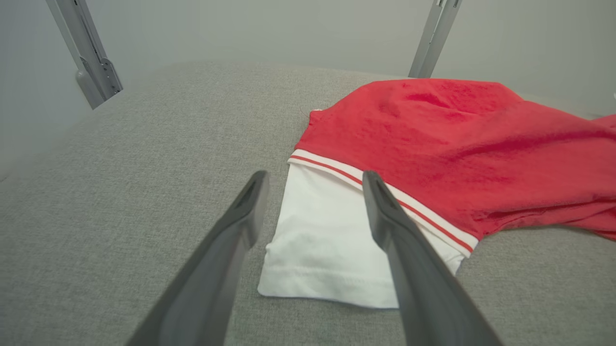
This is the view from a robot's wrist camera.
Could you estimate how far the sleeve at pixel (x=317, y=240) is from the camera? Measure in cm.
16.0 cm.

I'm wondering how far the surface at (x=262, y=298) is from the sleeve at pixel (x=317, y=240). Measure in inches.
2.0 in.

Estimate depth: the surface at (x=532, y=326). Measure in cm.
14.7 cm.

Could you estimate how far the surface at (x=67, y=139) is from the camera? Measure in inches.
9.6 in.

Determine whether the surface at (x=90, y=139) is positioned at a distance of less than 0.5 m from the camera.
Yep.

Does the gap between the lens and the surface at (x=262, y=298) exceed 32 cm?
Nope.

